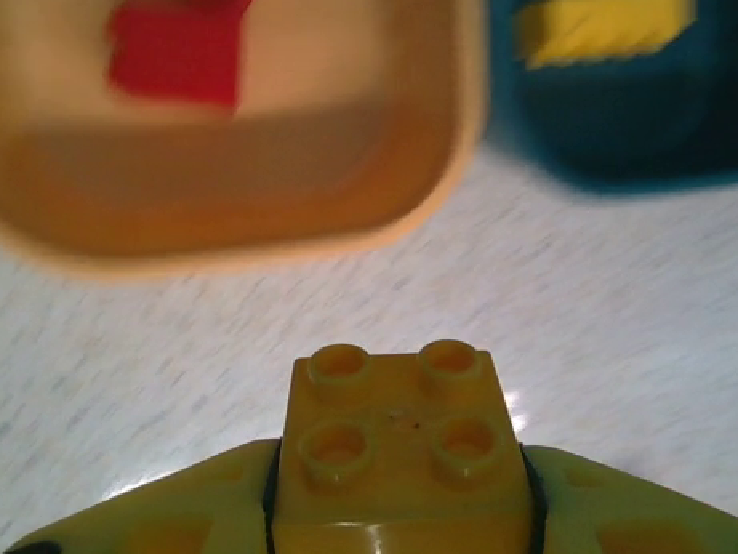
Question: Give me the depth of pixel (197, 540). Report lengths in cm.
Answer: It's roughly 7.0 cm from the lens.

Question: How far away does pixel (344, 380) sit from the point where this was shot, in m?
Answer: Estimated at 0.087 m.

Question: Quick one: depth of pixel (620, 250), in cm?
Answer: I'd estimate 30.7 cm.

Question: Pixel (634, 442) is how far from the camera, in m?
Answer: That's 0.332 m.

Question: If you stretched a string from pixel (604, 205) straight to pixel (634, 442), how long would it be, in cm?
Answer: Estimated: 13.1 cm.

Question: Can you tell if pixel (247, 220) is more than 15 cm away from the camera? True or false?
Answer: true

